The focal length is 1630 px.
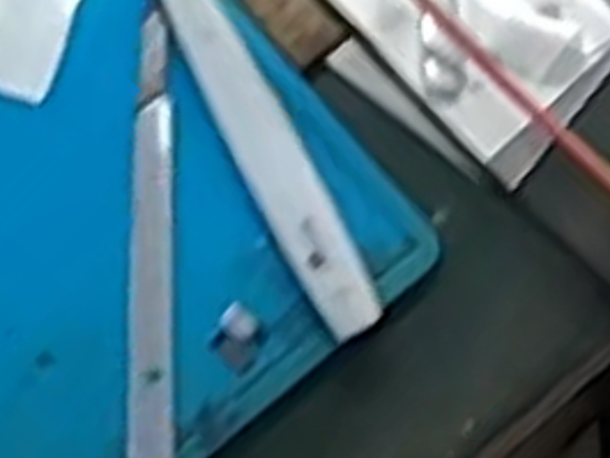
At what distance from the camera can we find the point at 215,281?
0.387 metres

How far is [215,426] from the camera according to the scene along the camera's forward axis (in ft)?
1.247

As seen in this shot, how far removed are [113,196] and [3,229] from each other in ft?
0.089

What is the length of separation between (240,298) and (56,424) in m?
0.051

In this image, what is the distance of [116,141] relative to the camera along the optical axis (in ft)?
1.318

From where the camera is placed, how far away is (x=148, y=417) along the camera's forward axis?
38.0 centimetres

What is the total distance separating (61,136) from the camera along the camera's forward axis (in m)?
0.402

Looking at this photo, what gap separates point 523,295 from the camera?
38.1 centimetres

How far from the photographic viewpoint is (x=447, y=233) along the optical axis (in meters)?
0.390

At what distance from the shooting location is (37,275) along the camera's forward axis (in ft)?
1.287

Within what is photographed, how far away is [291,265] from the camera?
38.4 centimetres

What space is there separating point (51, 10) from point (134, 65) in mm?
25

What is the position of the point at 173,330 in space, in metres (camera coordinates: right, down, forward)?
(-0.030, 0.023, 0.385)

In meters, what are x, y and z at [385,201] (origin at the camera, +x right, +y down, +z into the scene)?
(0.019, -0.007, 0.391)

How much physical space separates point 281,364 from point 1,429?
0.065m

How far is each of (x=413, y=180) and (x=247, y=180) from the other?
40mm

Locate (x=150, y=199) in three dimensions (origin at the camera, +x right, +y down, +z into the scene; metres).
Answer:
(-0.037, -0.007, 0.394)
